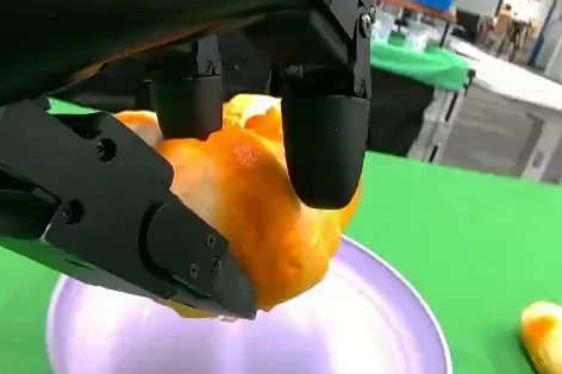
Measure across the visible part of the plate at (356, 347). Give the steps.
Actual size ≈ 19.2 cm
Opposite edges: (47, 325), (438, 325)
Size in the image = 438 − 47 = 391 px
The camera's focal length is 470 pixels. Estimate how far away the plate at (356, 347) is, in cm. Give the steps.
Depth = focal length × actual size / size in the image = 470 × 19.2 / 391 = 23.1 cm
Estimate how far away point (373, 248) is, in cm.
36.8
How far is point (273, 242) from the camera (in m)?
0.135
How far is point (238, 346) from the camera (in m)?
0.237
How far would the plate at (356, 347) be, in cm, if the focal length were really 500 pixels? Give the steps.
Depth = focal length × actual size / size in the image = 500 × 19.2 / 391 = 24.6 cm
